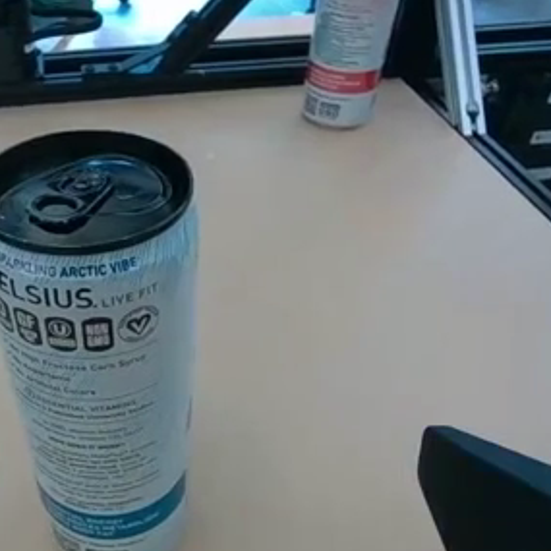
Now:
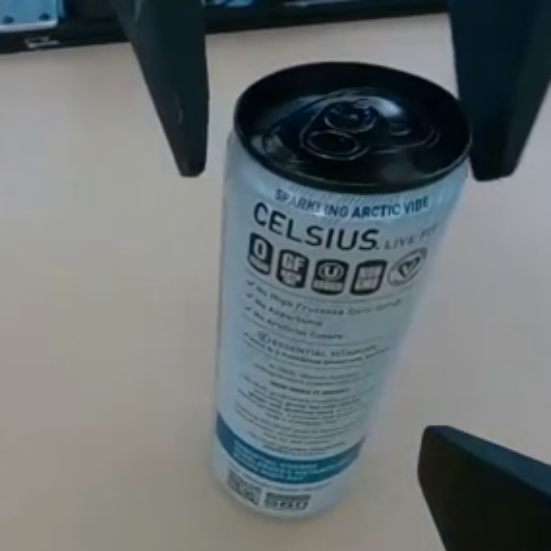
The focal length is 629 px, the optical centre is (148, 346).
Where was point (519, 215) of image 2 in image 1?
[383, 271]
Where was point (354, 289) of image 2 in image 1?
[88, 345]
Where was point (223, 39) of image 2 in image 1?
[126, 103]
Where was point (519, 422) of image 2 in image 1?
[359, 473]
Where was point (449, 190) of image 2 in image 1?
[167, 250]
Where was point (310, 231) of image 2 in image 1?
[28, 290]
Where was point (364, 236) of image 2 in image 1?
[78, 295]
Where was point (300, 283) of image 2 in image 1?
[38, 340]
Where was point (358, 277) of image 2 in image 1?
[87, 334]
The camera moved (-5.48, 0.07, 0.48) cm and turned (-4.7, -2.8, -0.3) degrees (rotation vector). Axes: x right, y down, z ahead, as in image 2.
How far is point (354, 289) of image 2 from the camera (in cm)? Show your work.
Same point in image 1: (88, 345)
Lens distortion: small
With the camera's turn undone = (88, 345) rotated by (4.7, 2.8, 0.3) degrees = (119, 293)
Shift in x = 119 - 354 = -235 px
Pixels from centre = 119 - 148 = -29 px
Depth = (focal length * move right - pixels from centre * move ahead) / shift = (629 * (-5.48) - (-29) * 0.48) / (-235) = (-3446.92 - (-13.92)) / (-235) = -3433 / (-235) = 14.6 cm
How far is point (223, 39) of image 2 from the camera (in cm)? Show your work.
Same point in image 1: (126, 103)
Lens distortion: small
With the camera's turn undone = (126, 103) rotated by (4.7, 2.8, 0.3) degrees = (158, 42)
Shift in x = 158 - 223 = -65 px
Pixels from centre = 158 - 148 = 10 px
Depth = (focal length * move right - pixels from centre * move ahead) / shift = (629 * (-5.48) - 10 * 0.48) / (-65) = (-3446.92 - 4.8) / (-65) = -3451.72 / (-65) = 53.1 cm
